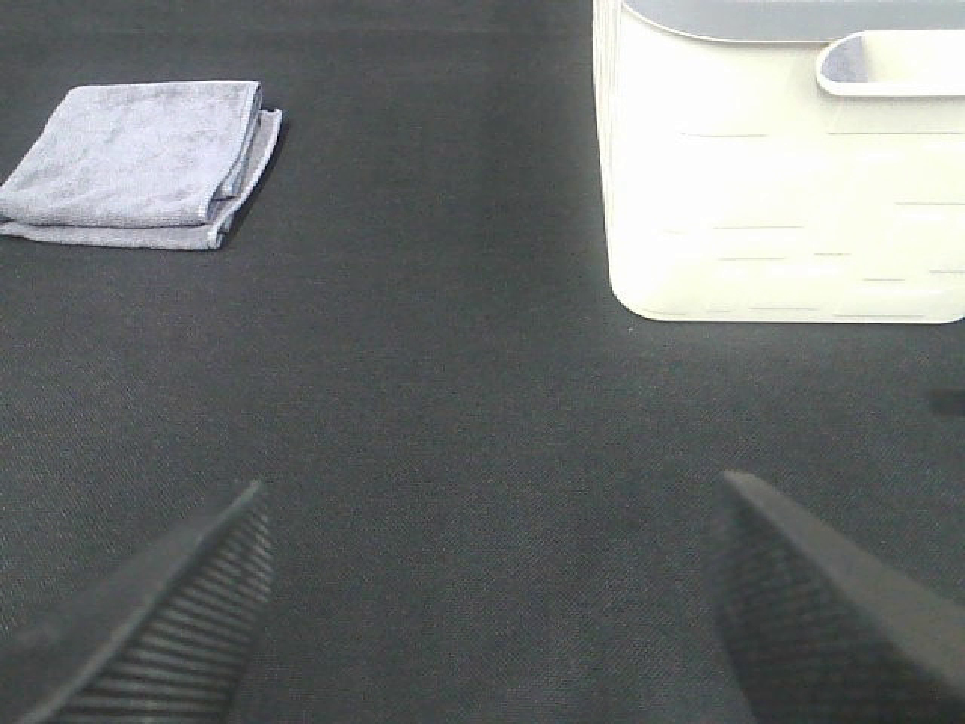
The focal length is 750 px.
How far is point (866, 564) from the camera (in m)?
0.09
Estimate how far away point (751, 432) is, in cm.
41.1
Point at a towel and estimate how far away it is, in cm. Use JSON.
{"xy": [143, 159], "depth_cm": 55.4}
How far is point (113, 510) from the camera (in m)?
0.39
